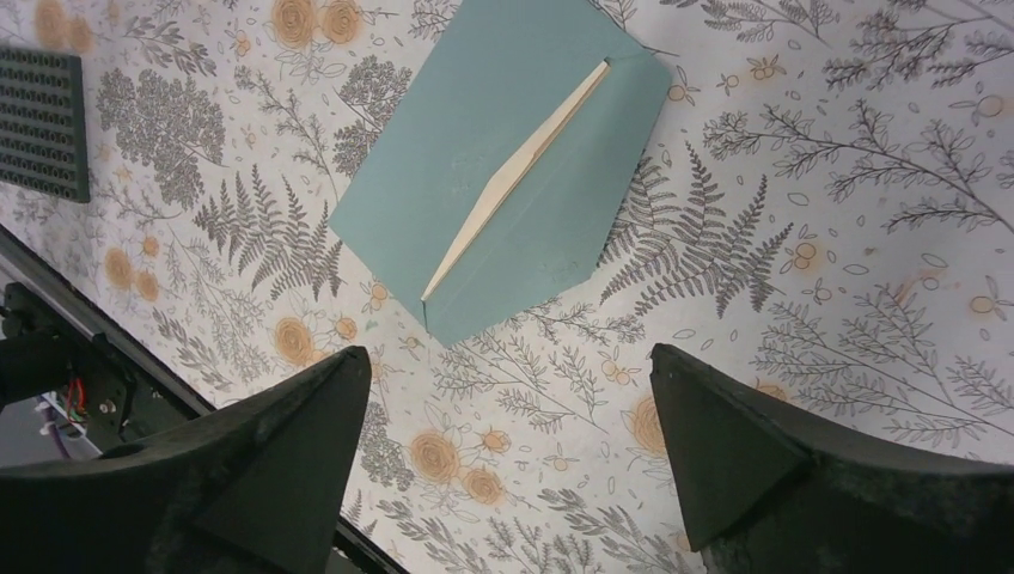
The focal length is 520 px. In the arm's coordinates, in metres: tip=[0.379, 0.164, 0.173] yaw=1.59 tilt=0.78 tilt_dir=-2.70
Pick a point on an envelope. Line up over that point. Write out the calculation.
Envelope: pixel (519, 48)
Going straight down, the gripper lands at: (621, 275)
Gap right in the image ≈ -0.062 m
Gap up in the image ≈ 0.131 m
Image right, in the arm's axes = (cos(yaw), sin(yaw)) = (cos(1.59), sin(1.59)) = (-0.019, 1.000)
Image up, in the arm's axes = (-sin(yaw), cos(yaw)) = (-1.000, -0.019)
Move = gap right × image right + gap up × image up = -0.062 × (-0.019, 1.000) + 0.131 × (-1.000, -0.019) = (-0.130, -0.064) m
Target = tip + move = (0.379, 0.164) + (-0.130, -0.064) = (0.249, 0.100) m
Length of the move = √((-0.130)² + (-0.064)²) = 0.145 m
Already lined up (within 0.02 m)? 0.145 ≥ 0.02, so no
